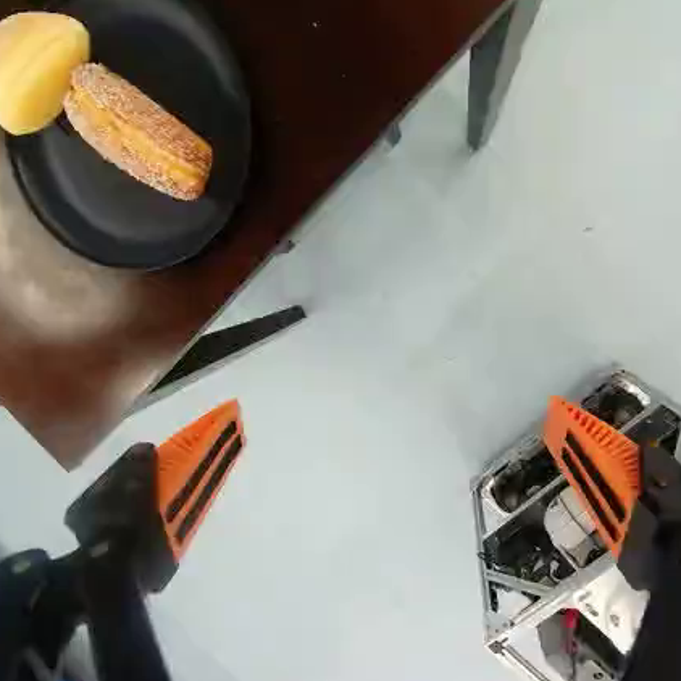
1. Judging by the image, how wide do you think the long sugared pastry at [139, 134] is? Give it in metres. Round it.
I'd estimate 0.06 m.
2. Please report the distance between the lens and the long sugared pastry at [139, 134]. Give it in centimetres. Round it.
Around 31 cm.
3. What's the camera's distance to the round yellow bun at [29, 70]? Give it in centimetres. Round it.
The camera is 31 cm from the round yellow bun at [29, 70].
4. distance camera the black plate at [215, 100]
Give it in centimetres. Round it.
Somewhere near 34 cm.
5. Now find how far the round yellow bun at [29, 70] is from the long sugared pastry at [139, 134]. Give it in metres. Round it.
roughly 0.12 m
